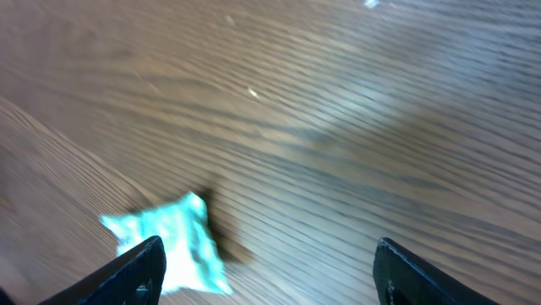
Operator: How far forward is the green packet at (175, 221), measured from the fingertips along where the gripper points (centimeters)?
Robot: 11.9 cm
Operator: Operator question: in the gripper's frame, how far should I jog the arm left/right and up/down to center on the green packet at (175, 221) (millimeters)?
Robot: 81 mm left and 83 mm down
